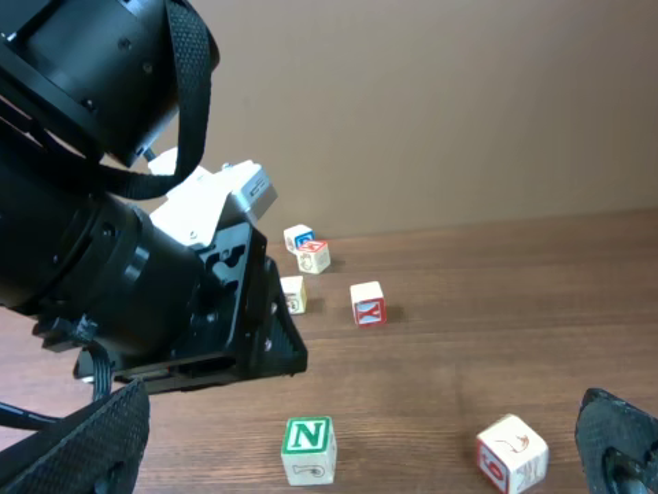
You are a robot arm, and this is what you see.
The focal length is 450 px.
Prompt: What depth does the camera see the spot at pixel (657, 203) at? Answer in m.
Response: 0.587 m

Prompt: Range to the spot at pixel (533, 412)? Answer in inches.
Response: 12.3 in

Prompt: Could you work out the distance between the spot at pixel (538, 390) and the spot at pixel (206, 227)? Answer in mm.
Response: 273 mm

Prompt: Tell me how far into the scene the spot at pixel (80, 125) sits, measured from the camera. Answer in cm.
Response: 14.8 cm

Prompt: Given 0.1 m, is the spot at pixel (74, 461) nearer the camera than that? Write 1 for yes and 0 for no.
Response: 1

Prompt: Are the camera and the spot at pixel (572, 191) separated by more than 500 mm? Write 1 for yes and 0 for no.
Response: 1

